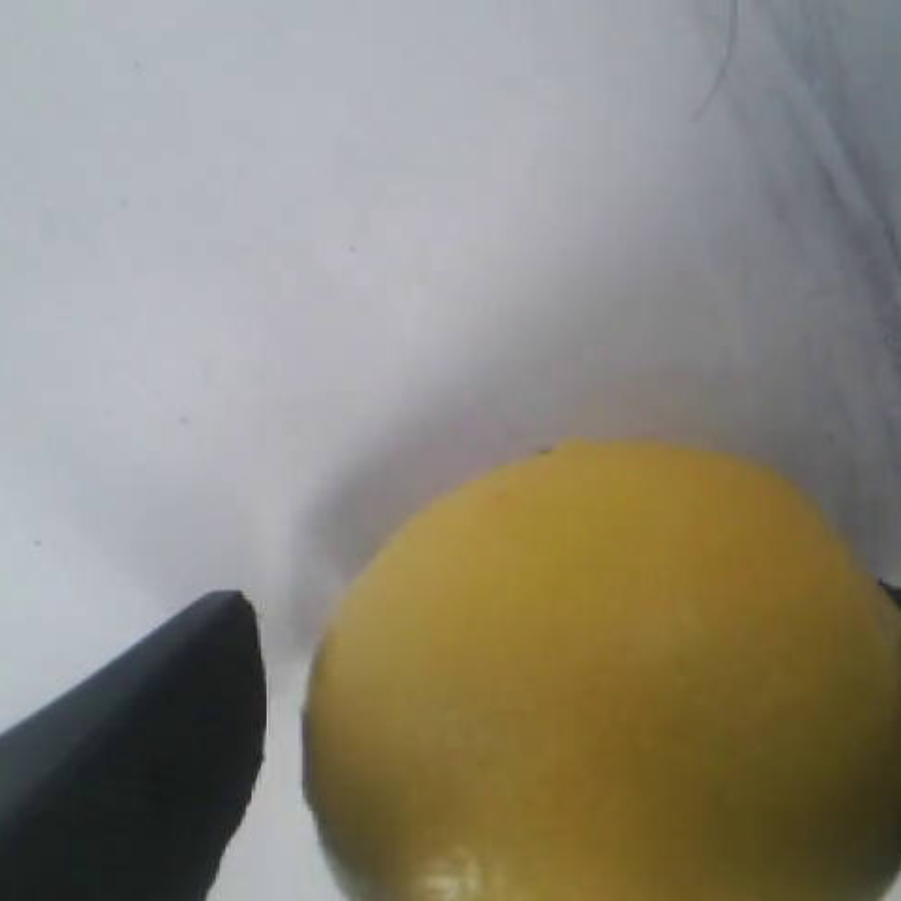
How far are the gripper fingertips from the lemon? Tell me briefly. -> Looks like 40 mm.
